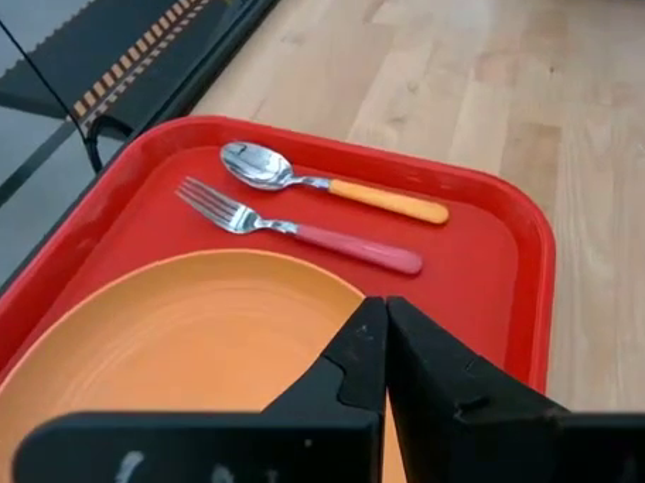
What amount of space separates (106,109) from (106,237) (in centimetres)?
169.6

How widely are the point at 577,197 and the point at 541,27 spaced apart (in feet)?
0.865

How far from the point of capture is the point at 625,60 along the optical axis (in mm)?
477

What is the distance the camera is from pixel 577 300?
1.035 ft

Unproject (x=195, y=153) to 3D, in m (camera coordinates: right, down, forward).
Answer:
(-0.114, -0.080, 0.419)

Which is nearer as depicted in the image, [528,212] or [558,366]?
[558,366]

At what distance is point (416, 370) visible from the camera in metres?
0.074

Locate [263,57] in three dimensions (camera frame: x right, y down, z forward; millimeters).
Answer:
(-64, -204, 510)

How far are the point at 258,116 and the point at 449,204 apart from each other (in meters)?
0.206

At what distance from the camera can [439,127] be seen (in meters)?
0.430

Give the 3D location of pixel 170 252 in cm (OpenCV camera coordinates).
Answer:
(-11.6, 0.8, 35.7)

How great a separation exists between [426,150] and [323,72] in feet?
0.506

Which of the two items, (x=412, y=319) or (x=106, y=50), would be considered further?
(x=106, y=50)

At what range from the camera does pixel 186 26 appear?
7.041 ft

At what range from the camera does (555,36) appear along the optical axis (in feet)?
1.672

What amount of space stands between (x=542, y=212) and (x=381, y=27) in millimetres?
319

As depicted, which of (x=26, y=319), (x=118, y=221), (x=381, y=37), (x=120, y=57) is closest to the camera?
(x=26, y=319)

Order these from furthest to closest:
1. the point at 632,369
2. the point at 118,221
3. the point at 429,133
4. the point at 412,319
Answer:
the point at 429,133 > the point at 118,221 > the point at 632,369 > the point at 412,319

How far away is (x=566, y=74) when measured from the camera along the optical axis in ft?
1.535

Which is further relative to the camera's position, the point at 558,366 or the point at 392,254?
the point at 392,254

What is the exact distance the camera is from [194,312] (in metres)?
0.306

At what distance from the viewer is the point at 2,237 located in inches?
59.29

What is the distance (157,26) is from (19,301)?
7.216ft
